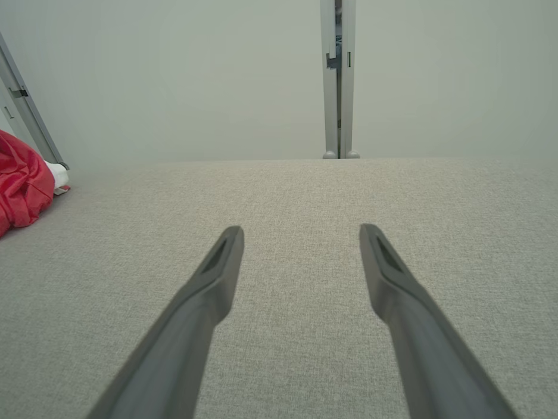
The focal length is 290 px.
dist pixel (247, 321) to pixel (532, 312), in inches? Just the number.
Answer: 9.1
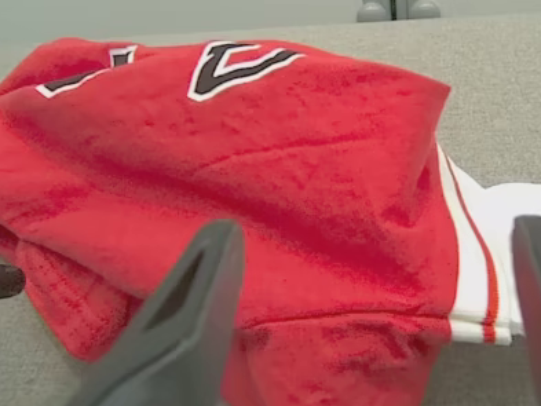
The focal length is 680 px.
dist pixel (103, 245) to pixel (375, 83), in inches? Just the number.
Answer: 4.5
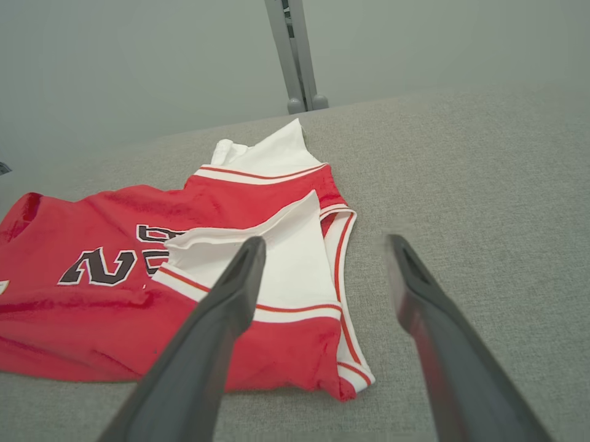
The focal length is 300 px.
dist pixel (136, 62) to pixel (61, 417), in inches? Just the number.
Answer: 31.5
